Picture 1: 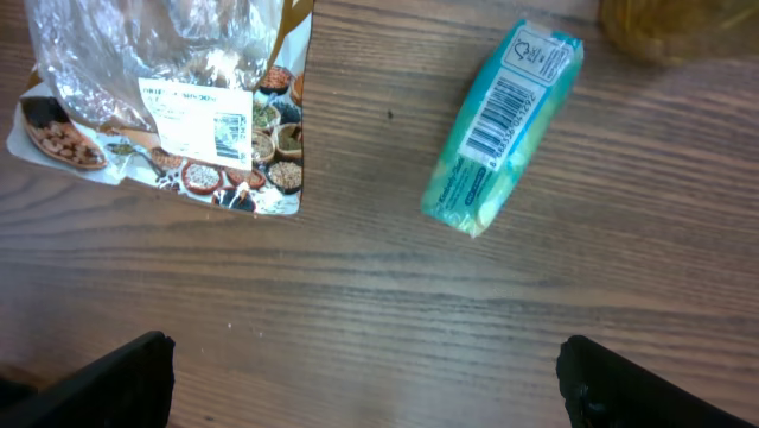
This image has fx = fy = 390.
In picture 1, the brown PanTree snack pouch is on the left.
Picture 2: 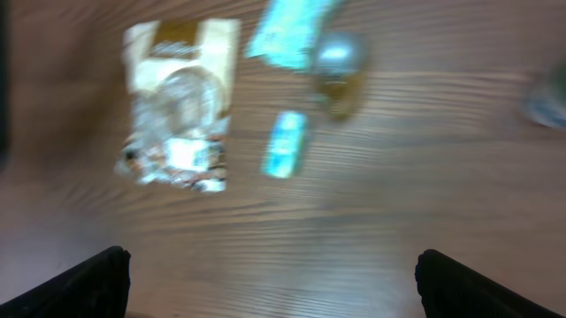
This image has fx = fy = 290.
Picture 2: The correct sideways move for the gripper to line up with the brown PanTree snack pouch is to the left.
